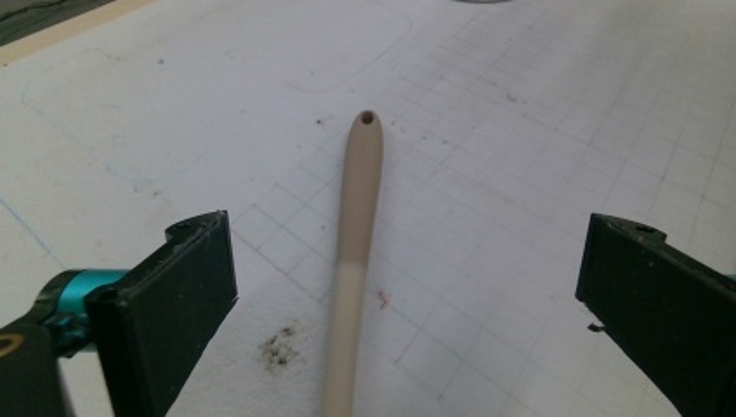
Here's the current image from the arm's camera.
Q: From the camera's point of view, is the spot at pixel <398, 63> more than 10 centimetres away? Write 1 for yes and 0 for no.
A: 1
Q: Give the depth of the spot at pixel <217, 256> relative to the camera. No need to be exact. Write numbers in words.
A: nine centimetres
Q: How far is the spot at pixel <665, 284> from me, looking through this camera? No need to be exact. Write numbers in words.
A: seven centimetres
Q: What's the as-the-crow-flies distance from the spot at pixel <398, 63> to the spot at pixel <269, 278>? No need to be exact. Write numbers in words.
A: twenty-one centimetres
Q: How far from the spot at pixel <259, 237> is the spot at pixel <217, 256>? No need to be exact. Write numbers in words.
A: thirteen centimetres
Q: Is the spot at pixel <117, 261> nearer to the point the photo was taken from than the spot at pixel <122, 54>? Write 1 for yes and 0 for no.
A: 1
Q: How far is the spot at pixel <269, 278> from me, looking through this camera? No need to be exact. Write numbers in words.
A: twenty centimetres
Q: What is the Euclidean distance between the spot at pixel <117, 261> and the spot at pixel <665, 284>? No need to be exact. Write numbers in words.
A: twenty-three centimetres
